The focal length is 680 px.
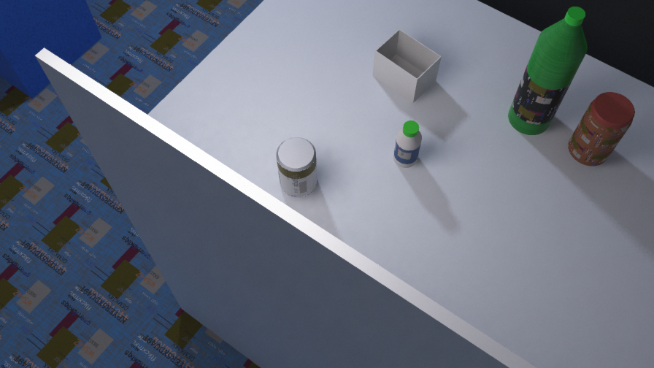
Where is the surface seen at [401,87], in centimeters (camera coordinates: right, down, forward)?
(15.6, -20.4, 143.4)

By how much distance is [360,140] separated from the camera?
140.0 centimetres

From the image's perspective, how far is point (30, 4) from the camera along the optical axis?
235.4cm

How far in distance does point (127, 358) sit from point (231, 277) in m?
0.88

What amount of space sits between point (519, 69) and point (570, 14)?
33.7 cm

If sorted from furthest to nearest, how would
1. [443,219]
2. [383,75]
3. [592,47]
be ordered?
[592,47], [383,75], [443,219]

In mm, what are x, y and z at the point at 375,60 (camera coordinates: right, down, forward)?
(102, -260, 1432)

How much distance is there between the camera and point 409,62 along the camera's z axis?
1.49 m

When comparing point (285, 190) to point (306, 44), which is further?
point (306, 44)

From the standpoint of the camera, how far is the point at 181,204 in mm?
1229

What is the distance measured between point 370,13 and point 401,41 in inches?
5.96

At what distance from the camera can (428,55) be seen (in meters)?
1.43

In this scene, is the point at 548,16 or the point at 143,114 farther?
the point at 548,16

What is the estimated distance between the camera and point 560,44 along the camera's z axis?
1.19 m

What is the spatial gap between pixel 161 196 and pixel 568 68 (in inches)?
30.64

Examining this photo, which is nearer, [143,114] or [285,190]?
[143,114]

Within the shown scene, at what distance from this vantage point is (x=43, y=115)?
2565 millimetres

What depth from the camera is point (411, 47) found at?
144.9 centimetres

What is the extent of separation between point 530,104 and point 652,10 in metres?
0.50

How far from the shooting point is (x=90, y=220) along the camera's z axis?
2.35 m

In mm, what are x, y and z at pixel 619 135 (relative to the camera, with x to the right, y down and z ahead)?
(545, -90, 1268)

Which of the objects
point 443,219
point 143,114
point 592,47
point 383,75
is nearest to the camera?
point 143,114

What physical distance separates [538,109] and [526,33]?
288mm
